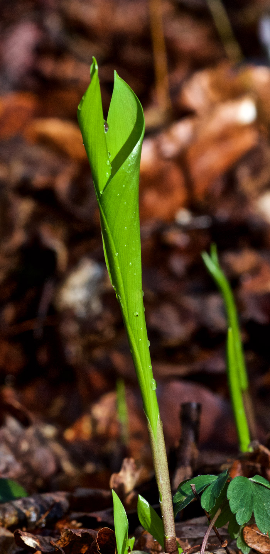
The image puts the small green seedling located at column 233, row 354 at a depth of 19.1 centimeters.
The span of the small green seedling located at column 233, row 354 along its longest direction is 7.7 centimeters.
From the image, the width of the small green seedling located at column 233, row 354 is estimated at 0.6 centimeters.
Judging from the image, the green leaf sheath located at column 119, row 211 is about 9.5 centimeters long.
